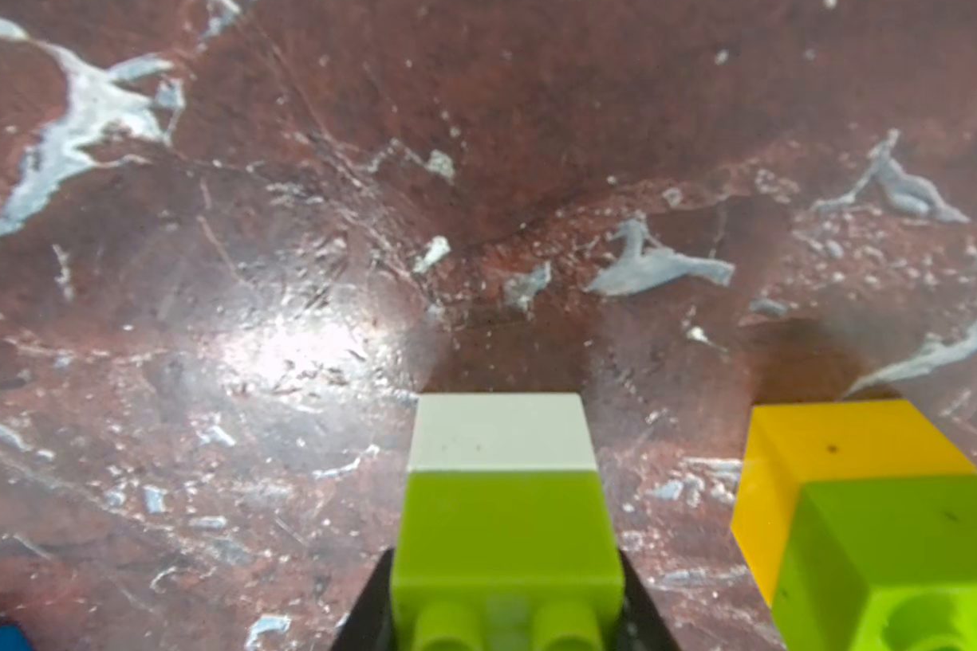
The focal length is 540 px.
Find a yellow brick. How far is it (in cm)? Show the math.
Pixel: (839, 440)
Opposite edges: (731, 526), (914, 408)
Size in pixels = √((914 − 731)² + (526 − 408)²) = 218 px
True size ≈ 4.3 cm
Distance = focal length × true size ÷ size in pixels = 540 × 4.3 ÷ 218 = 10.7 cm
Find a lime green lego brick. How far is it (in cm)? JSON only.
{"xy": [929, 602], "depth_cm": 7.6}
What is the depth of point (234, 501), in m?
0.116
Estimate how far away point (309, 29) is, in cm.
8.1
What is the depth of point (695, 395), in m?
0.109
